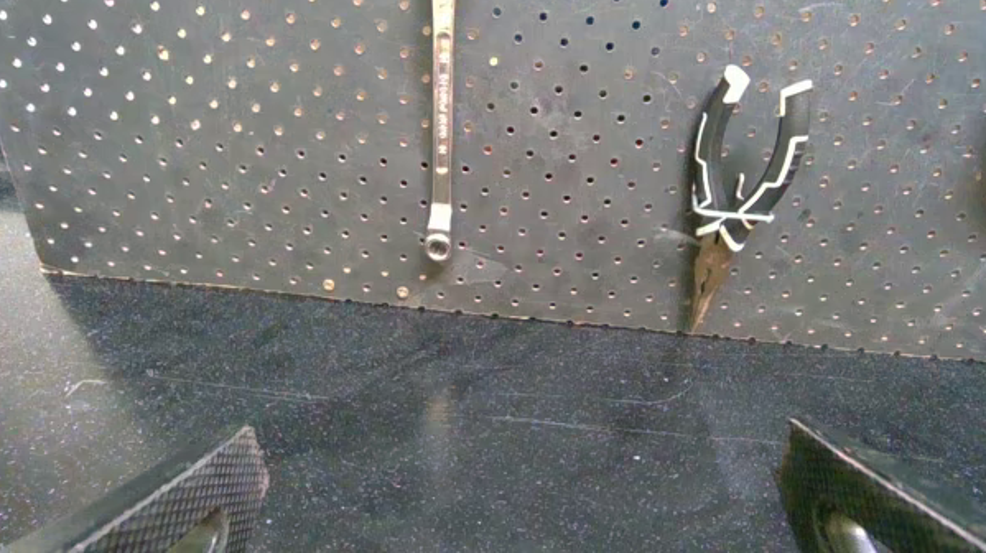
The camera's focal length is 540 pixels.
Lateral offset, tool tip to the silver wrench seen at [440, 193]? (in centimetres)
left 5.9
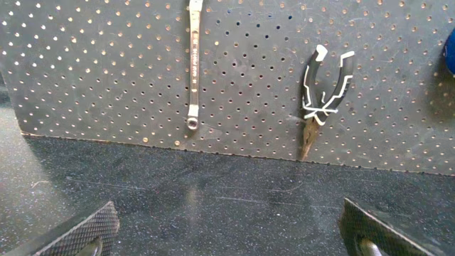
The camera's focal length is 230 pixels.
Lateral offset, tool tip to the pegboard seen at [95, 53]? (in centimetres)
left 19.5
